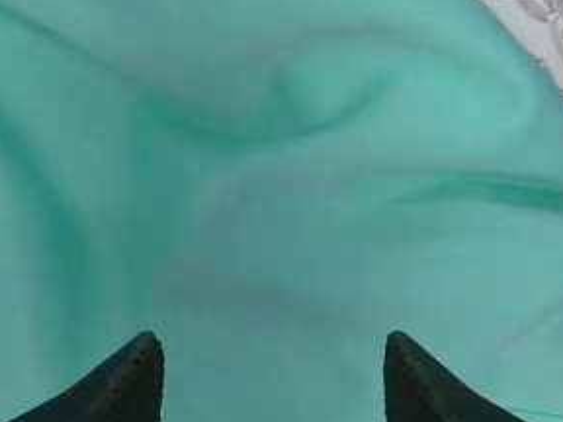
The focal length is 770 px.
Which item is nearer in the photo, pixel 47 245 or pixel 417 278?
pixel 417 278

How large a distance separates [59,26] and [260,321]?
3.71 inches

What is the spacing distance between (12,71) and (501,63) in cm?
14.0

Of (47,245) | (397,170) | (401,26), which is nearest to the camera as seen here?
(401,26)

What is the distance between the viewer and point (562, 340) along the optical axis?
219mm

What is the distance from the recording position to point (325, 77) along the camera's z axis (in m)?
0.195

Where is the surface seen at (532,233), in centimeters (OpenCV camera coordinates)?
(6.9, 0.6, 21.0)

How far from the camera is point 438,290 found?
8.13 inches

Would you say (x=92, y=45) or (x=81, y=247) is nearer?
(x=92, y=45)

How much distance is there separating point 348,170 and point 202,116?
0.152 feet

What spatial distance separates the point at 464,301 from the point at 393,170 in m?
0.041

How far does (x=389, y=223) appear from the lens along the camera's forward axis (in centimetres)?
20.8

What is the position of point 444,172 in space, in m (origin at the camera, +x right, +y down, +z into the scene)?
(0.044, -0.010, 0.207)

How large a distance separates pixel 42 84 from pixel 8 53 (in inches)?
0.51

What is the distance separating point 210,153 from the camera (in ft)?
0.728

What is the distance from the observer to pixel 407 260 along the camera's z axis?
20.6cm

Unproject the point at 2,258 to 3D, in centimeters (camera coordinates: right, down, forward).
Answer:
(-8.5, 1.5, 23.3)

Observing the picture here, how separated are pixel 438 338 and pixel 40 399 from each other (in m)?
0.118

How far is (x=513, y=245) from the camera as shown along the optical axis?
0.209 meters

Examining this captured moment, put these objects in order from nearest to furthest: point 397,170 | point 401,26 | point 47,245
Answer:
point 401,26
point 397,170
point 47,245

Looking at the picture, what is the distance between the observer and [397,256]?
8.12 inches

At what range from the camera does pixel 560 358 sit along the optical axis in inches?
8.75

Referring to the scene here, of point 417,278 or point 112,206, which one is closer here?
point 417,278
